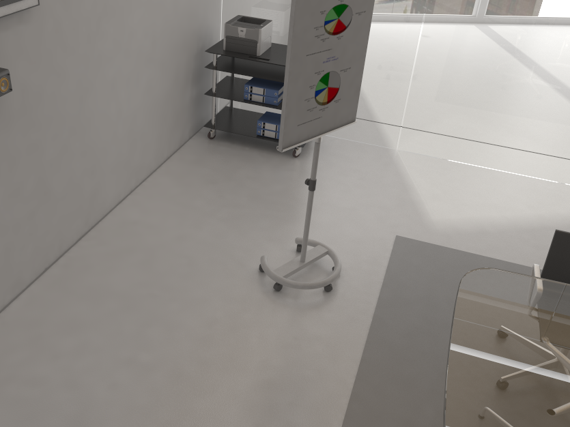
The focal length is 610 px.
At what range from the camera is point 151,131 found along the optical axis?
194 inches

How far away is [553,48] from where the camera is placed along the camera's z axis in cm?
507

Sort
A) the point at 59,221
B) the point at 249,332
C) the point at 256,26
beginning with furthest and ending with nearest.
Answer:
the point at 256,26 > the point at 59,221 > the point at 249,332

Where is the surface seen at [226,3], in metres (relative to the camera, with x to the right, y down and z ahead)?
(-0.55, -1.98, 5.70)

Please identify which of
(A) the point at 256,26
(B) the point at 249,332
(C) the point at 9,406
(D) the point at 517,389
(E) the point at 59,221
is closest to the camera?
(D) the point at 517,389

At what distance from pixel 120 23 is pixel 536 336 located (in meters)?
3.22

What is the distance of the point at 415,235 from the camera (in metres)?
4.65

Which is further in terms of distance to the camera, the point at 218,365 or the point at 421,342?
the point at 421,342

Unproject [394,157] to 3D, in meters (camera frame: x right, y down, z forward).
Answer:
(1.03, -0.53, 5.78)

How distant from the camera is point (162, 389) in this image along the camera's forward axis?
10.4ft

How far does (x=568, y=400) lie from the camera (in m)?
2.41

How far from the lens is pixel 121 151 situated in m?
4.53

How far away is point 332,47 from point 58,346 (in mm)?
2251

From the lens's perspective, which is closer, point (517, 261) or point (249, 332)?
point (249, 332)

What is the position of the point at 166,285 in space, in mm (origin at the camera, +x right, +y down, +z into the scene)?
(-770, 466, 3895)

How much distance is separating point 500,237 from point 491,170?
1163 mm

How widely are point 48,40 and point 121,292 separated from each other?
1.57m

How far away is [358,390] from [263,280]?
3.44 feet

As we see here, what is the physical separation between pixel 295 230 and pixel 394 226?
0.78 m

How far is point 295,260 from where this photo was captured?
4069mm

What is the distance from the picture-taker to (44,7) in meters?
3.32

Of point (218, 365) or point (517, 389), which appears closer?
point (517, 389)

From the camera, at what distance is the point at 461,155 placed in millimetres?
5758
